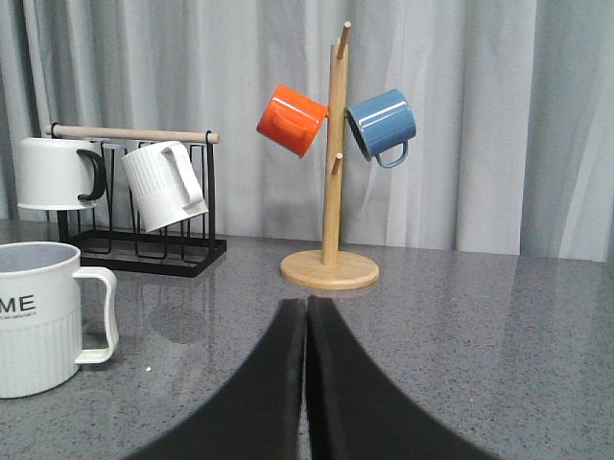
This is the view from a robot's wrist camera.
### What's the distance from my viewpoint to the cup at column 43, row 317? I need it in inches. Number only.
13.3

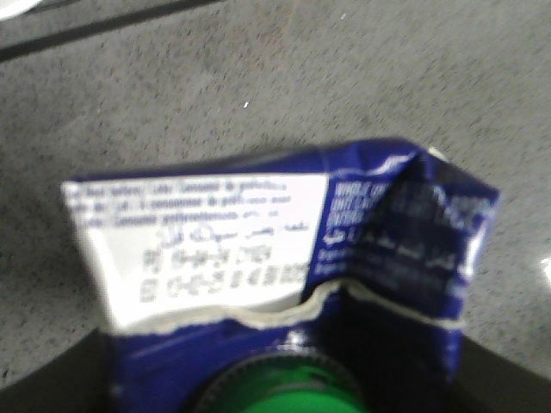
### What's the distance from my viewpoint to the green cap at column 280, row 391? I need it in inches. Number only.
2.6

